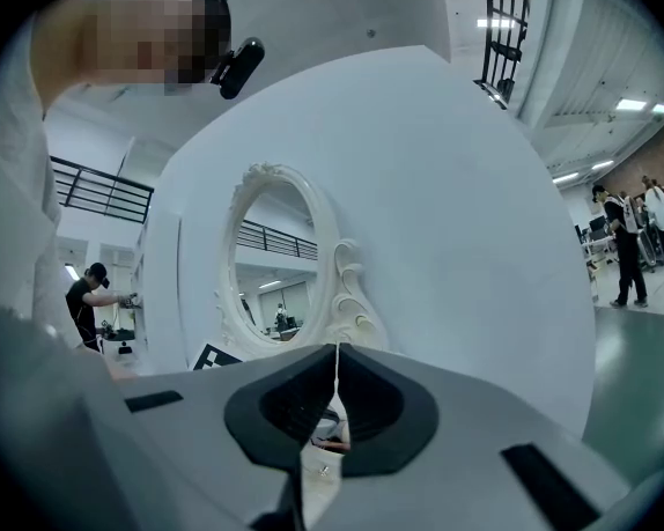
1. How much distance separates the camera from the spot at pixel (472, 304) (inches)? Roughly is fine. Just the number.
12
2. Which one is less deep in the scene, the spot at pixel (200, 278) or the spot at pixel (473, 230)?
spot at pixel (473, 230)
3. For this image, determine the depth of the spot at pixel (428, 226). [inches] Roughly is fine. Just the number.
15
